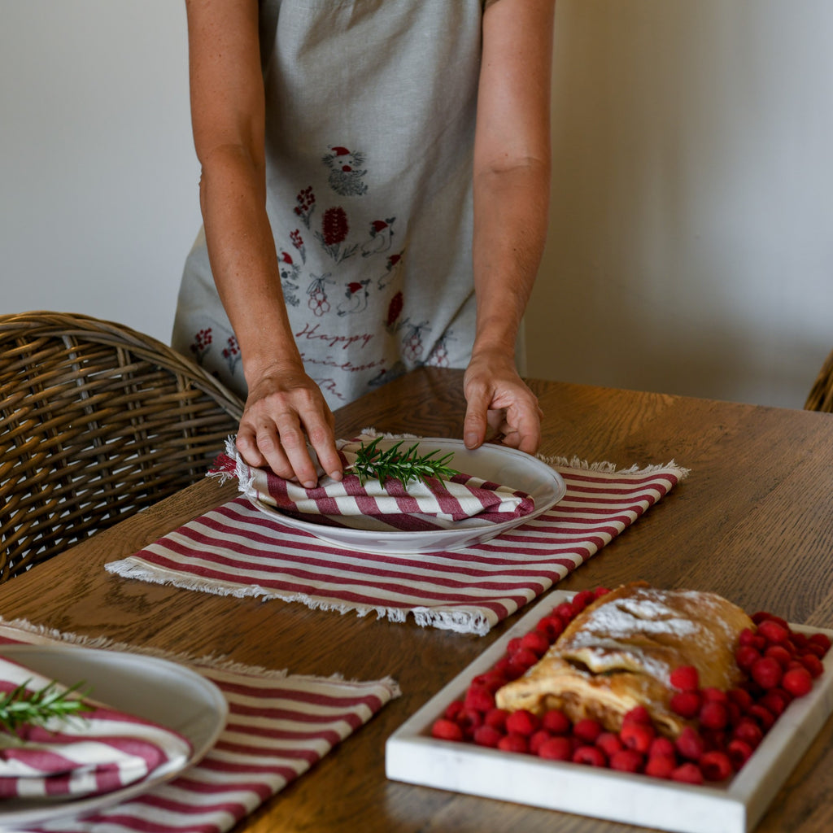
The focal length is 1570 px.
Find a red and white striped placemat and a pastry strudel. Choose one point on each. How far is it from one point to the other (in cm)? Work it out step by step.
Red and white striped placemat: pixel (407, 581), depth: about 122.7 cm
Pastry strudel: pixel (631, 655), depth: about 98.1 cm
Offset in the image plane: about 14.3 cm
Depth offset = 122.7 - 98.1 = 24.6 cm
Distance = sqrt(offset in the image plane^2 + depth offset^2) = sqrt(14.3^2 + 24.6^2) = 28.5 cm
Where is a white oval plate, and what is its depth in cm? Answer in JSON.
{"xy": [459, 532], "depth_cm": 124.7}
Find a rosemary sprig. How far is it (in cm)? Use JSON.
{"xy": [400, 464], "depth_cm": 130.6}
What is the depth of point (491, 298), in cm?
161.5
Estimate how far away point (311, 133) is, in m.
1.75
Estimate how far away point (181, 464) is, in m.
1.76
